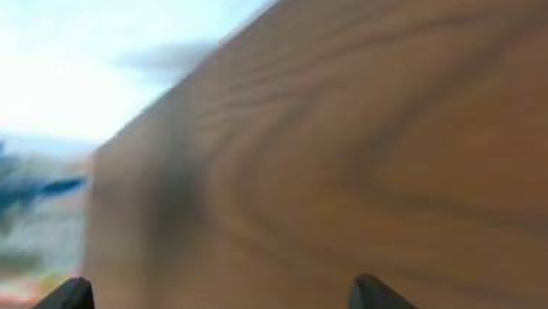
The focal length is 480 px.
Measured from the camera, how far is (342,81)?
0.20 metres

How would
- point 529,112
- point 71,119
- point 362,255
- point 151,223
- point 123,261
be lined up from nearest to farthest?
point 529,112, point 362,255, point 151,223, point 123,261, point 71,119

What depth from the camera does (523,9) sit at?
0.440 ft

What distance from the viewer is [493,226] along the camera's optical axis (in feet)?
0.45

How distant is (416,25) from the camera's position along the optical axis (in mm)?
169

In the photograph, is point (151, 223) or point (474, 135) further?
point (151, 223)

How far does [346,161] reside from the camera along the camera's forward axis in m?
0.20

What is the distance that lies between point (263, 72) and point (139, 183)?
1.029 feet

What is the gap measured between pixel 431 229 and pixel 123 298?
479 millimetres

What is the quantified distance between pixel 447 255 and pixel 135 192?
458mm

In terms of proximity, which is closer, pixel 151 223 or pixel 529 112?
pixel 529 112

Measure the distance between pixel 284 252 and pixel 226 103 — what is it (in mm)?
128

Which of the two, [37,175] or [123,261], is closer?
[123,261]

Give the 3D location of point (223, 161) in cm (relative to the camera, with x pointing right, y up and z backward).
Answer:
(-3.4, -0.5, -31.6)

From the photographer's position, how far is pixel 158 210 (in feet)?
1.48

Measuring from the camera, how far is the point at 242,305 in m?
0.27

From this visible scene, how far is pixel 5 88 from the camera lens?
65.6 centimetres

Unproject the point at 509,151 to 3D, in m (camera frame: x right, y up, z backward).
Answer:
(0.061, 0.001, -0.134)

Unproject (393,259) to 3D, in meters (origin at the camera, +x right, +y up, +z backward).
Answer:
(0.039, -0.035, -0.167)

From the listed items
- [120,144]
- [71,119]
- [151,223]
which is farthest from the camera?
[71,119]

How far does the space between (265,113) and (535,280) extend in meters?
0.17

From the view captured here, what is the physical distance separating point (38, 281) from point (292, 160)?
1.15 meters

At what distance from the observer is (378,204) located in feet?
0.58
